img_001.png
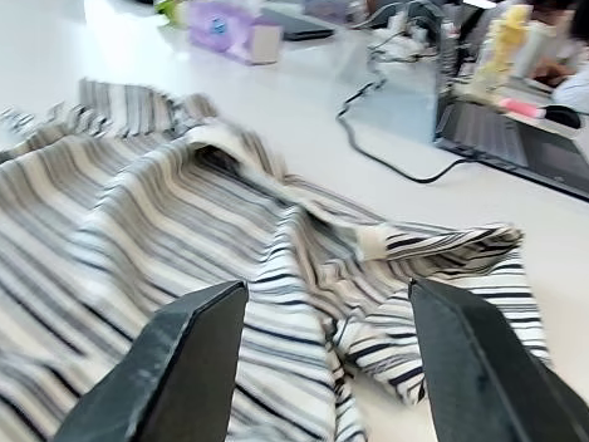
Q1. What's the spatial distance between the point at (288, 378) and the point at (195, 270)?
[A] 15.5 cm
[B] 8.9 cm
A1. B

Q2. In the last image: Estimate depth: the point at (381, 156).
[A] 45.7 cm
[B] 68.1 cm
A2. A

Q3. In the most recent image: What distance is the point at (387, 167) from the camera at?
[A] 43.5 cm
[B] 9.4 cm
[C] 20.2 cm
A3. A

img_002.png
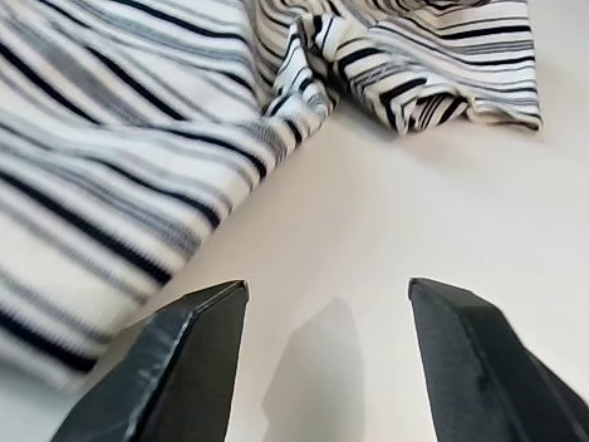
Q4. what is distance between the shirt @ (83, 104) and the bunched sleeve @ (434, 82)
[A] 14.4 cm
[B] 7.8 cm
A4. A

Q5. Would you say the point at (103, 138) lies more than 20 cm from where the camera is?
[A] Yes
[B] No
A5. B

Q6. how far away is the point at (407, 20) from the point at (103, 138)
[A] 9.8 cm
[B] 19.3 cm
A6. B

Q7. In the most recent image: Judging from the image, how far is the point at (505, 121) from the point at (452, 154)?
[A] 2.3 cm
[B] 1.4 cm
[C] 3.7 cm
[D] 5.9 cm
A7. D

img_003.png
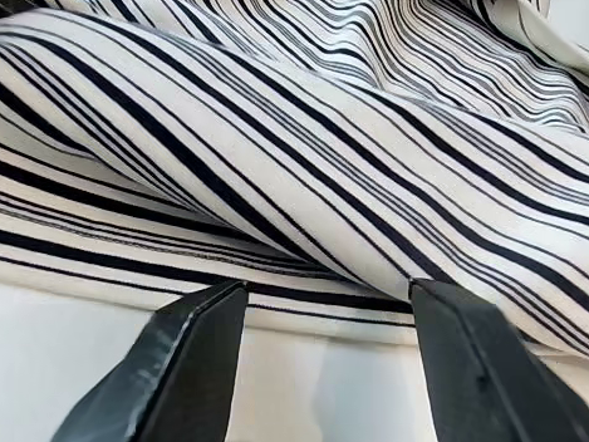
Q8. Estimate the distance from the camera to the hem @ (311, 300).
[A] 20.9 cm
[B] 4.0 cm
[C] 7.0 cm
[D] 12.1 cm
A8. D

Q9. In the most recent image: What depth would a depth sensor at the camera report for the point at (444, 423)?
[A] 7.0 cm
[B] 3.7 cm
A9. A

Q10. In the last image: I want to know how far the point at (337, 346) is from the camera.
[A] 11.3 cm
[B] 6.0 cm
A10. A

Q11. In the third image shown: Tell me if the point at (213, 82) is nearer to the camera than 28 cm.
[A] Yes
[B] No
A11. A

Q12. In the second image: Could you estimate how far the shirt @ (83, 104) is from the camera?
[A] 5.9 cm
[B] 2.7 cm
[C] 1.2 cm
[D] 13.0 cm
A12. D

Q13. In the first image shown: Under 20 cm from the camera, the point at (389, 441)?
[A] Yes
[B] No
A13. A

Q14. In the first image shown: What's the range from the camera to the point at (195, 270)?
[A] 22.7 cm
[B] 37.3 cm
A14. A

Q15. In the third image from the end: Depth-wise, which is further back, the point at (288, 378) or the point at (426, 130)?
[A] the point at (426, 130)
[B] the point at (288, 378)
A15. A

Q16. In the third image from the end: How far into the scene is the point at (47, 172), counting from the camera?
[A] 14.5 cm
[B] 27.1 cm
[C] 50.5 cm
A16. B

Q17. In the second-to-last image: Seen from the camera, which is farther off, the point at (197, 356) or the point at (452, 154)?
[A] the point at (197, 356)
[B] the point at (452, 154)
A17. B

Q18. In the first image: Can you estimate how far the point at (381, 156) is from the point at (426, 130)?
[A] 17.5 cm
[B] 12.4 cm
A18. A

